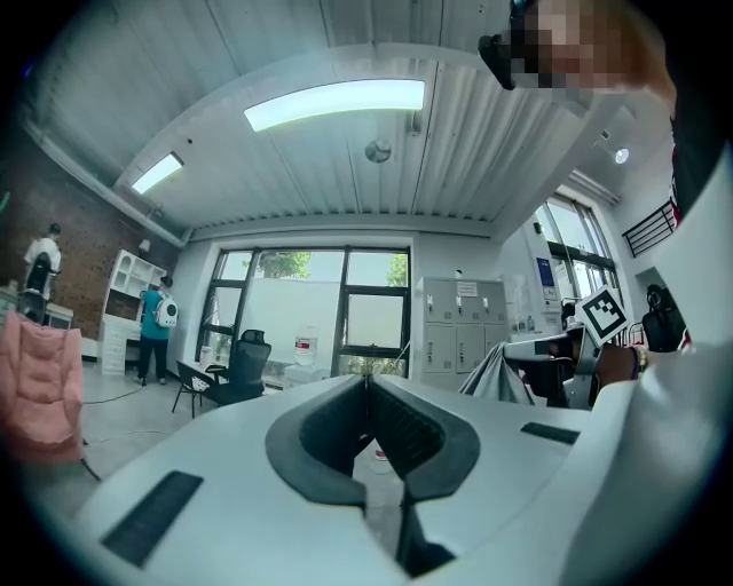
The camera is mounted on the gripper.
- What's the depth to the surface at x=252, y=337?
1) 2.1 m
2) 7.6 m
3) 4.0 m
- 1) 2.1 m
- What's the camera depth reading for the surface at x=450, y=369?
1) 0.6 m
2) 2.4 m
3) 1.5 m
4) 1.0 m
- 3) 1.5 m
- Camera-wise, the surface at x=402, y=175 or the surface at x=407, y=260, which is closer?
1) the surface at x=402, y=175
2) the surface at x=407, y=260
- 1) the surface at x=402, y=175
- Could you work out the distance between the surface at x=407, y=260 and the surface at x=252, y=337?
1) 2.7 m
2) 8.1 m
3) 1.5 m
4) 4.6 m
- 1) 2.7 m
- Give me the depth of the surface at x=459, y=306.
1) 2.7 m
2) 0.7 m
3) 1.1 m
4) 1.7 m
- 4) 1.7 m
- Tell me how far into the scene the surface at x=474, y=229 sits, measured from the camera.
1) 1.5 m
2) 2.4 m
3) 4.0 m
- 2) 2.4 m
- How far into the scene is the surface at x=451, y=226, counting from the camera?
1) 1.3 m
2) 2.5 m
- 2) 2.5 m
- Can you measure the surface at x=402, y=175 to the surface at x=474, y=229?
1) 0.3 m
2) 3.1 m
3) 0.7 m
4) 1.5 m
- 4) 1.5 m
